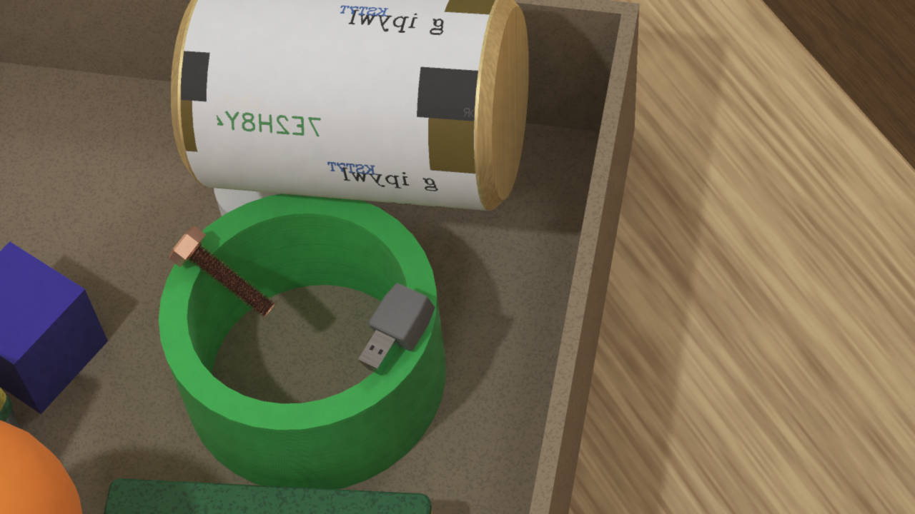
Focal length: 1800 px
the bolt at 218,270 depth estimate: 61.9 cm
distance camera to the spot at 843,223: 67.9 cm
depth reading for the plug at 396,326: 59.2 cm
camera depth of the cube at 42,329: 62.7 cm
